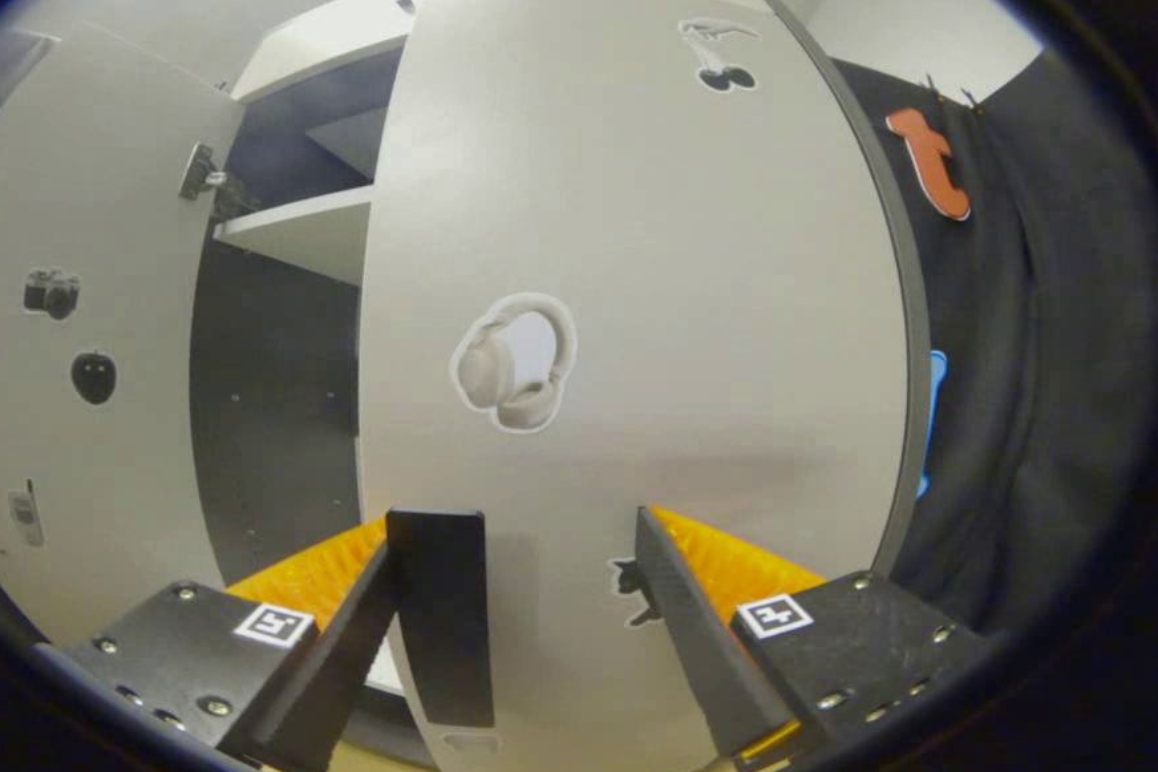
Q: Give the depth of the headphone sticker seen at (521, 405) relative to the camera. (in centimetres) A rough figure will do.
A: Roughly 16cm from the viewpoint.
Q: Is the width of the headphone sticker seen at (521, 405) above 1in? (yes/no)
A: yes
